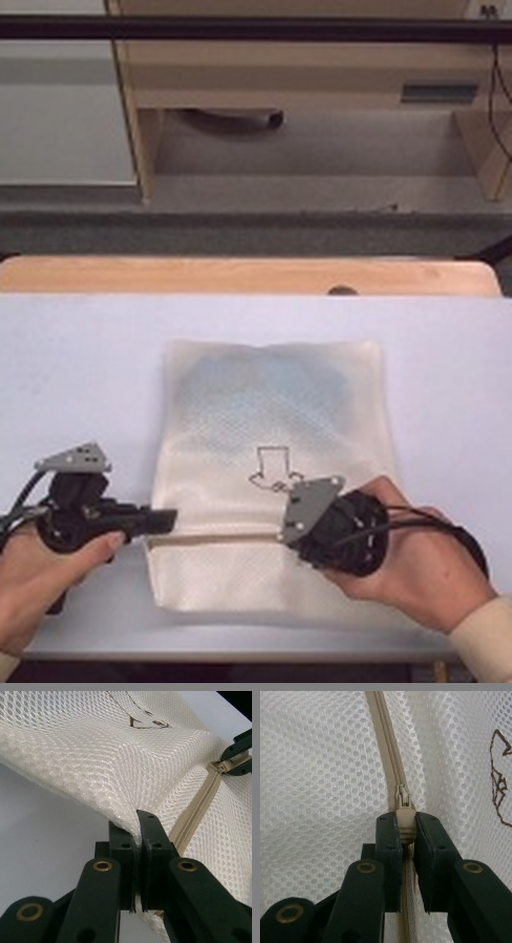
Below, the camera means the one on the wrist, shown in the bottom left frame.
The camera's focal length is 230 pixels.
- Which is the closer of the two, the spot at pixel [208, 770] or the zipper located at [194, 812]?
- The zipper located at [194, 812].
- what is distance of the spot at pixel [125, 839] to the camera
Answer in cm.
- Approx. 8.4 cm.
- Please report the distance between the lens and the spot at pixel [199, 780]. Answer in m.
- Approx. 0.181 m.
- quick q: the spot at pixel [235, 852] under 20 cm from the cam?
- Yep.
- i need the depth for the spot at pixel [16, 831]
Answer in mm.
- Approx. 129 mm.
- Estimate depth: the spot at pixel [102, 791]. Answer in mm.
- Approx. 89 mm.
